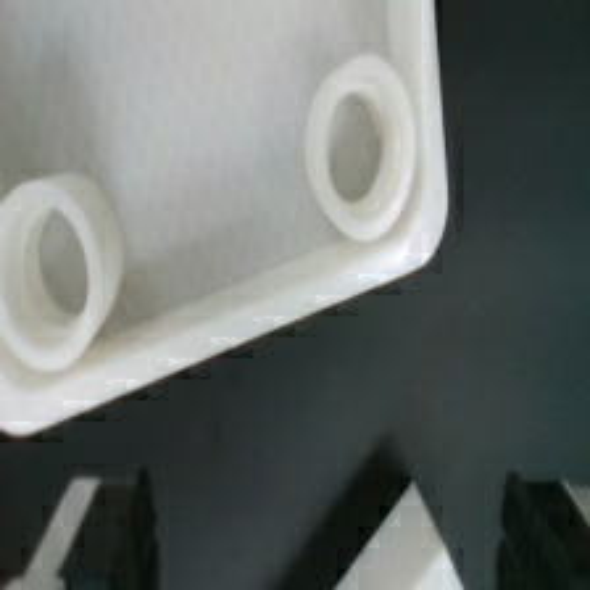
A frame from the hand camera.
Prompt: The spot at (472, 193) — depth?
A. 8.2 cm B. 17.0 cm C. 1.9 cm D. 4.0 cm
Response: B.

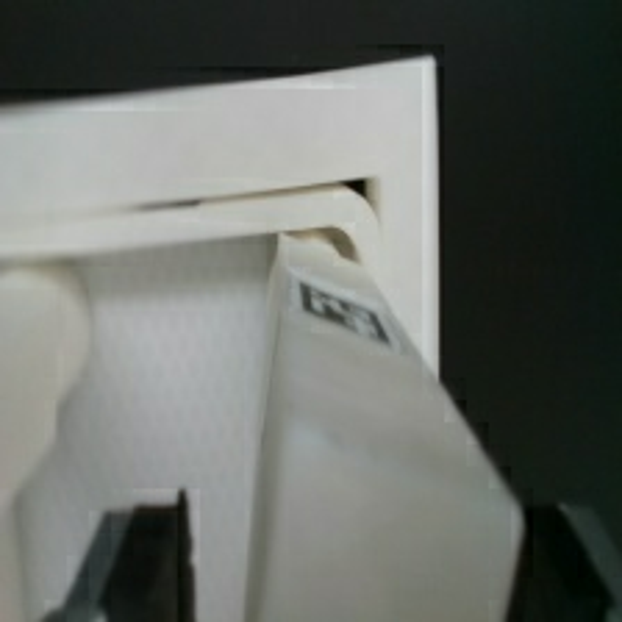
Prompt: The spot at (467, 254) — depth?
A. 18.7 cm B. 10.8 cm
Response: A.

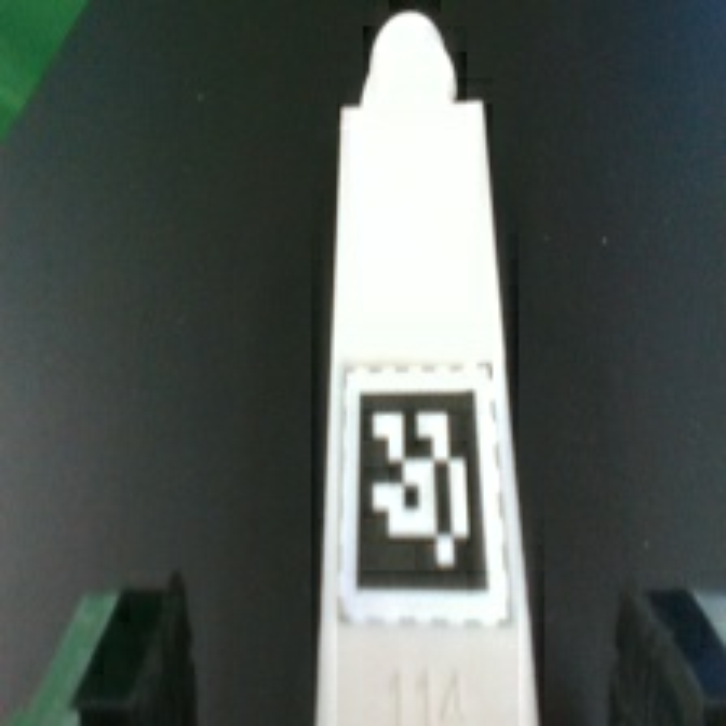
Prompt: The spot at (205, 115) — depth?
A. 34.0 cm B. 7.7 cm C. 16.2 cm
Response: C.

